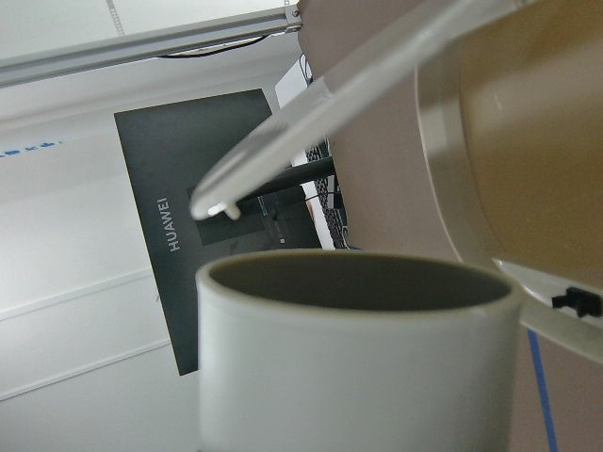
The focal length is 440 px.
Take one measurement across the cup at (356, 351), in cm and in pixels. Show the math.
Real size: about 8.7 cm
Edges: (200, 351), (514, 351)
Apparent size = 514 - 200 = 314 px
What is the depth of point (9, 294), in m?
2.334
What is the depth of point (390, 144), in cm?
51.9
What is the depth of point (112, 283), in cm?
246.9
